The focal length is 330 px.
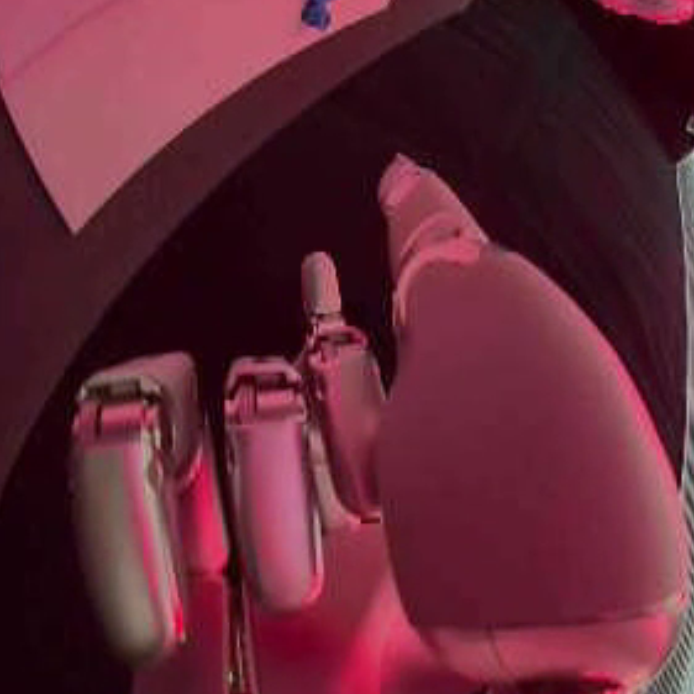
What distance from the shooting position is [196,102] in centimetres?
21.9

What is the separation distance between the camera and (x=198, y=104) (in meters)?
0.223

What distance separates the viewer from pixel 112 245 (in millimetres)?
241

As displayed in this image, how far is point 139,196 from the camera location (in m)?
0.239

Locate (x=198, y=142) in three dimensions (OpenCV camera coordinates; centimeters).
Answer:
(-13.7, -14.2, 26.4)

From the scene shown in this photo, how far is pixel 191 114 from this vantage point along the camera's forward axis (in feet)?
0.732

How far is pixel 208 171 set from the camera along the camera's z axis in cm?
30.6

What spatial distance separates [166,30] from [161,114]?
0.055m

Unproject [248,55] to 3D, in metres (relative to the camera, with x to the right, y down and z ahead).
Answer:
(-0.089, -0.186, 0.229)

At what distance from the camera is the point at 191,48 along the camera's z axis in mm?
176

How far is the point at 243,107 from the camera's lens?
0.285m

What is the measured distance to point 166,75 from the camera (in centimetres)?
17.5

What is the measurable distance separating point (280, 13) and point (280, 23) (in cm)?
1.0

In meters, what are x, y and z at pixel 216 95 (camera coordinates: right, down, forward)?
(-0.112, -0.158, 0.232)

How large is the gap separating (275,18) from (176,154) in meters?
0.120
